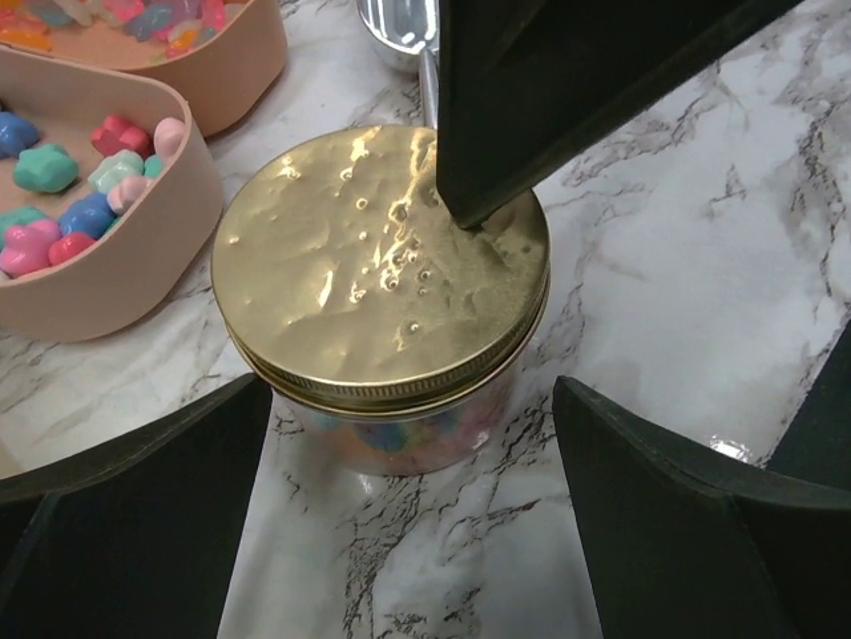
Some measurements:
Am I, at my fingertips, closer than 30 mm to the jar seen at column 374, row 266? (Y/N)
N

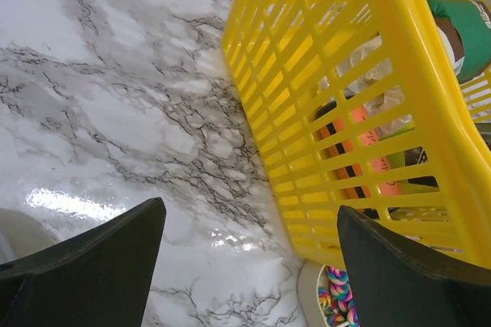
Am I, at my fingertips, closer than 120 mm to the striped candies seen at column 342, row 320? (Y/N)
N

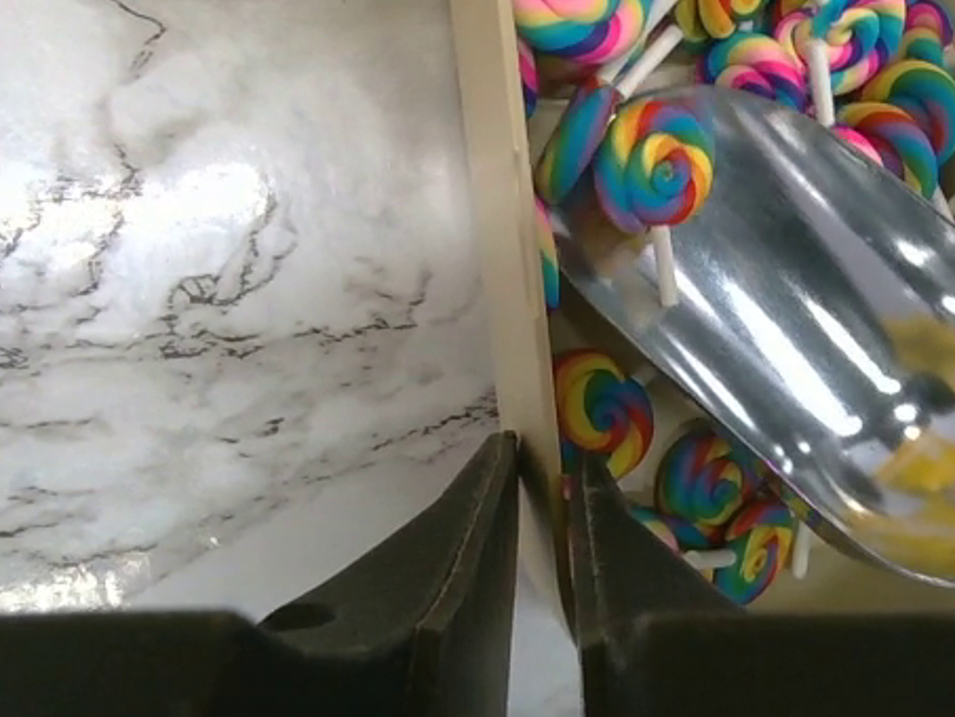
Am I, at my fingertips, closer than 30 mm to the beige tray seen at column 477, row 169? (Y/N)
N

